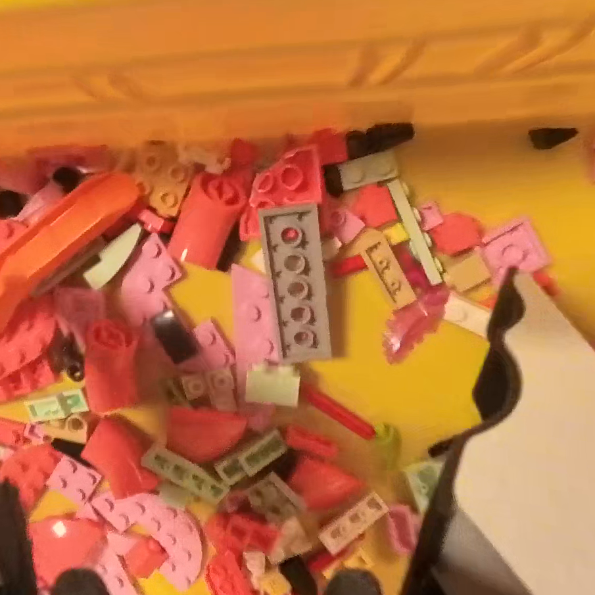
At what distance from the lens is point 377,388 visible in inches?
6.83

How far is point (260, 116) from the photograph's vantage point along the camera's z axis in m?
0.128

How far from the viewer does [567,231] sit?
165mm

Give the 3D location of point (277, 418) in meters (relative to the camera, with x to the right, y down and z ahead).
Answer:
(-0.008, 0.040, 0.175)

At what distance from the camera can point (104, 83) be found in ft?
0.297

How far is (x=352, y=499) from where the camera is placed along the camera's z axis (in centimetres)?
18.1

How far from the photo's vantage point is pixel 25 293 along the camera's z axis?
149mm

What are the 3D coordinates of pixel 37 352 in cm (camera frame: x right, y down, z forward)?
(-8.5, 1.8, 16.0)

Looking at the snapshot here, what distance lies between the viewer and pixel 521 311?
0.116 m

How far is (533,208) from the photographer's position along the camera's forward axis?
6.41 inches

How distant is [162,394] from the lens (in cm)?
17.1
